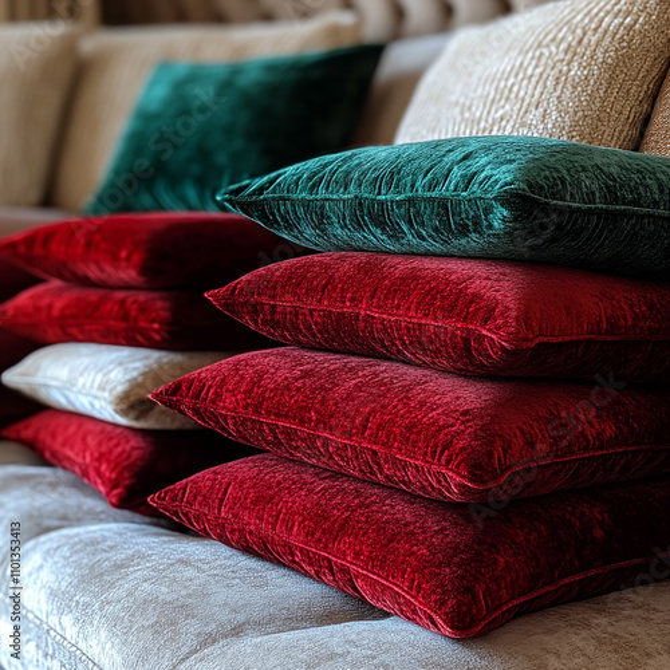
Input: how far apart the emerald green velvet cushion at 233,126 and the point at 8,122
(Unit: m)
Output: Approx. 0.67 meters.
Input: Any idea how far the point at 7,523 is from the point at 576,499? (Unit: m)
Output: Approx. 0.67 meters.
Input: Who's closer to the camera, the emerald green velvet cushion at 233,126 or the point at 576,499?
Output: The point at 576,499.
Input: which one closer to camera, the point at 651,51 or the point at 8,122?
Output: The point at 651,51.
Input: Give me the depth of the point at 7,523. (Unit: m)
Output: Approx. 1.76 meters.
